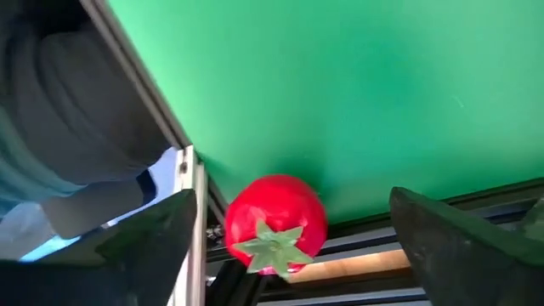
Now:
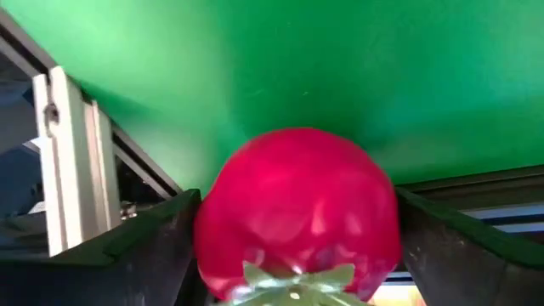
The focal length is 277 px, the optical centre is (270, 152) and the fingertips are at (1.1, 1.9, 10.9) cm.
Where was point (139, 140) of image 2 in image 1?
[220, 188]
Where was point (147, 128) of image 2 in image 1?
[226, 181]
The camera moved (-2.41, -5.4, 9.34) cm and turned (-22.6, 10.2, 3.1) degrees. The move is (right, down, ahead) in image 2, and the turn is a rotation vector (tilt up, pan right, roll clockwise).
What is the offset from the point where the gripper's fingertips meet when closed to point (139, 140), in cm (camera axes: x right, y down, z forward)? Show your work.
Same point in image 1: (220, 188)
Lens distortion: small
Corrected for the turn = (220, 188) rotated by (22.6, -10.2, -3.1) degrees = (163, 80)
Disparity in y = 80 - 140 = -60 px
Pixels from centre = 80 - 152 = -72 px
Depth = (focal length * move down - pixels from centre * move ahead) / disparity = (277 * (-5.4) - (-72) * 9.34) / (-60) = (-1495.8 - (-672.48)) / (-60) = -823.32 / (-60) = 13.7 cm
Right of the camera = (x - centre x) * depth / focal length = (139 - 270) * 13.7 / 277 = -6.5 cm
Down from the camera = (y - centre y) * depth / focal length = (140 - 152) * 13.7 / 277 = -0.6 cm
From the fingertips = (right, down, depth) - fingertips = (-6.5, -0.6, 13.7) - (1.1, 1.9, 10.9) = (-7.6, -2.5, 2.8) cm
Would the fingertips close on that exact spot? no
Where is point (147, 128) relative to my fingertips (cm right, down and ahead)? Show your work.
Same point in image 1: (226, 181)
Lens distortion: small
Corrected for the turn = (226, 181) rotated by (22.6, -10.2, -3.1) degrees = (169, 72)
Disparity in y = 72 - 128 = -56 px
Pixels from centre = 72 - 152 = -80 px
Depth = (focal length * move down - pixels from centre * move ahead) / disparity = (277 * (-5.4) - (-80) * 9.34) / (-56) = (-1495.8 - (-747.2)) / (-56) = -748.6 / (-56) = 13.4 cm
Right of the camera = (x - centre x) * depth / focal length = (147 - 270) * 13.4 / 277 = -6.0 cm
Down from the camera = (y - centre y) * depth / focal length = (128 - 152) * 13.4 / 277 = -1.2 cm
From the fingertips = (right, down, depth) - fingertips = (-6.0, -1.2, 13.4) - (1.1, 1.9, 10.9) = (-7.1, -3.1, 2.5) cm
Would the fingertips close on that exact spot? no
